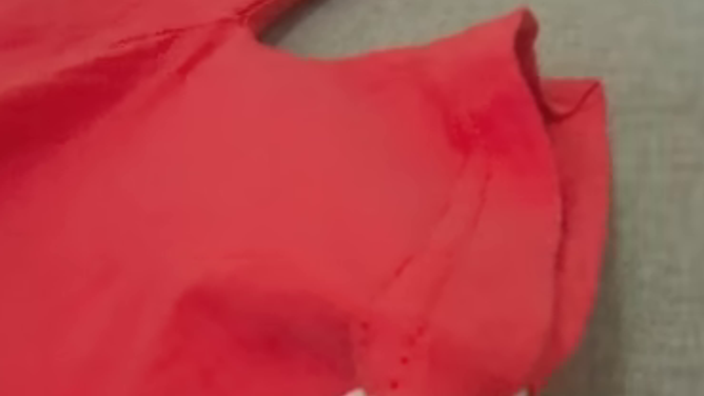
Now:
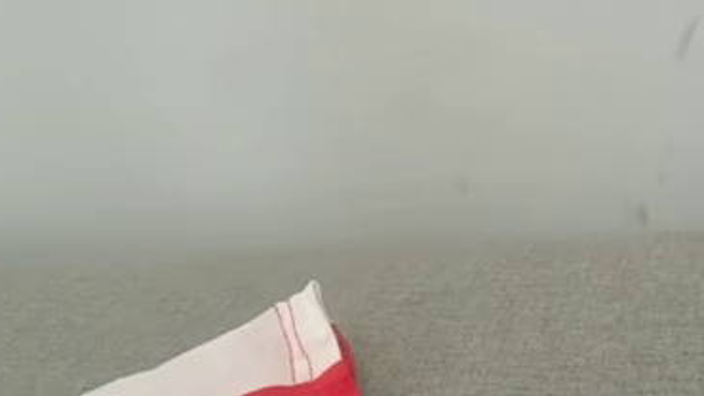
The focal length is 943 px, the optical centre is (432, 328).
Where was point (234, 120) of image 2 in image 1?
out of view
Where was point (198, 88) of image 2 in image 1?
out of view
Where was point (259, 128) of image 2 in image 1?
out of view
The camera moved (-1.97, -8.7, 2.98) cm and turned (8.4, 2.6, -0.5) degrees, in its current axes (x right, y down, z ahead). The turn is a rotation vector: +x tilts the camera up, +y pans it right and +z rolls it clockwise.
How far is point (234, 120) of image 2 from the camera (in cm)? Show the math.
In image 1: out of view, so can't triangulate
Estimated depth ~ 44.5 cm
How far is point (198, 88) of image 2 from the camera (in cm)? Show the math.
In image 1: out of view, so can't triangulate
Estimated depth ~ 43.5 cm
